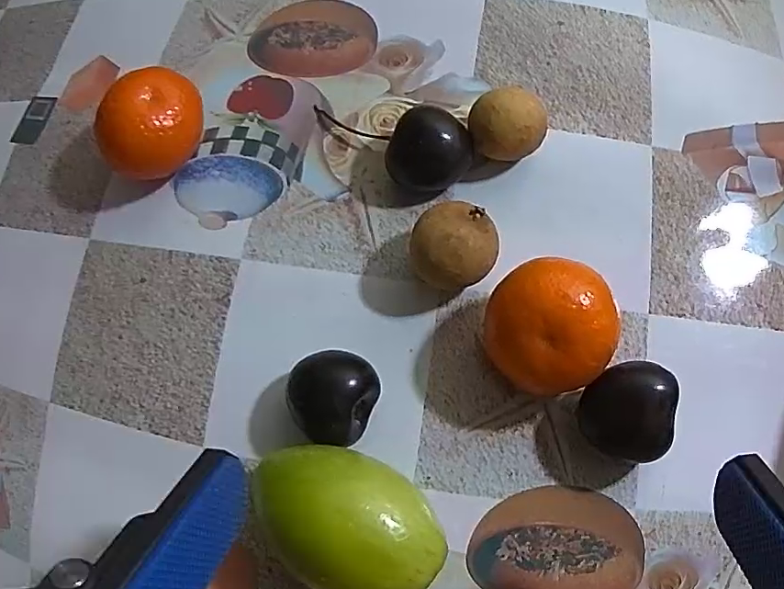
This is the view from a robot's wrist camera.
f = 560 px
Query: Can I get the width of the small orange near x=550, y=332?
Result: About 4 cm
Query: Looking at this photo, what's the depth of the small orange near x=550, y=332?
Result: About 14 cm
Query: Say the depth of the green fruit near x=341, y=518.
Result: About 12 cm
